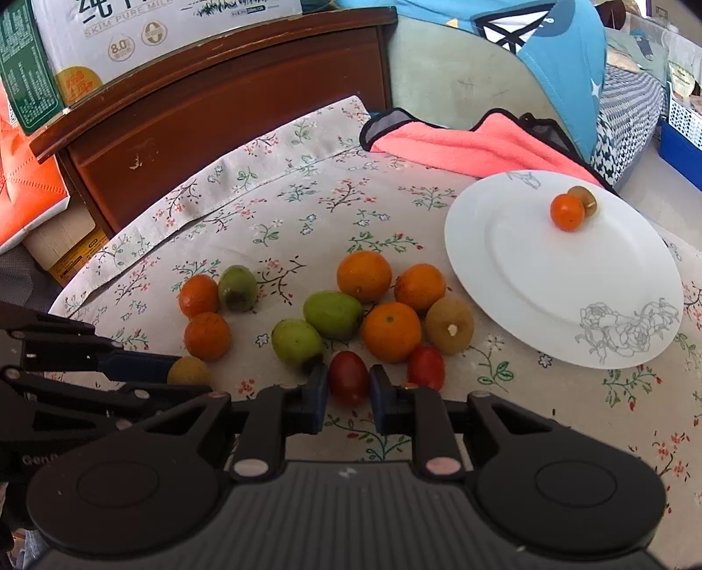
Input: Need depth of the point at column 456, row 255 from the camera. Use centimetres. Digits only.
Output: 20.8
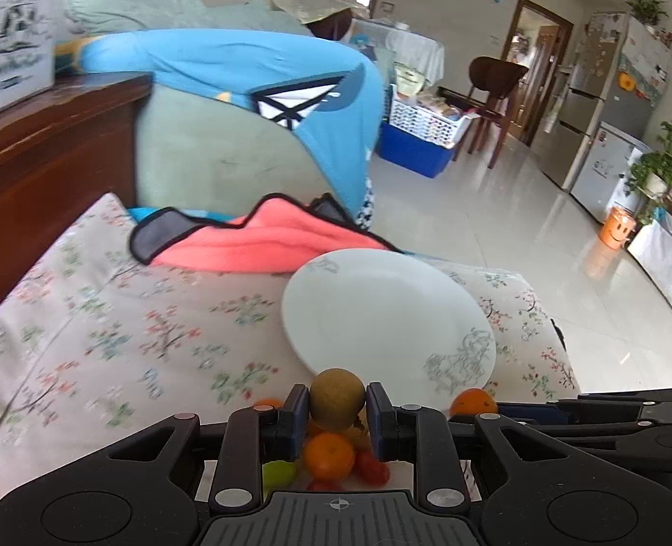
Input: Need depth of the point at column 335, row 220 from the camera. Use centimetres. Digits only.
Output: 40.0
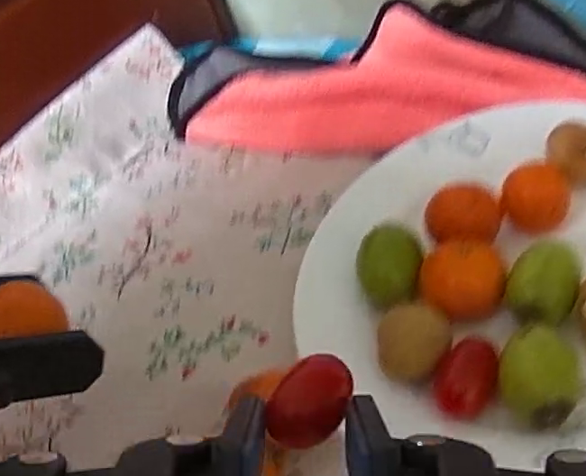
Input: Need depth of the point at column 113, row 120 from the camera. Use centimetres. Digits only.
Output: 44.6
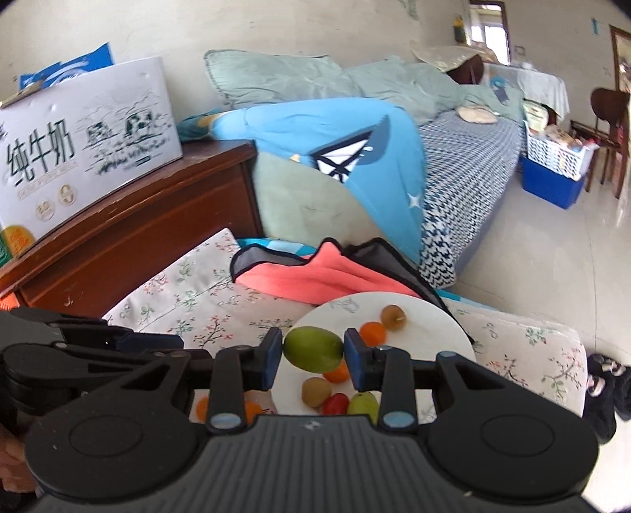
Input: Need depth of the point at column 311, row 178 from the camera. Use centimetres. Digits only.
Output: 43.5
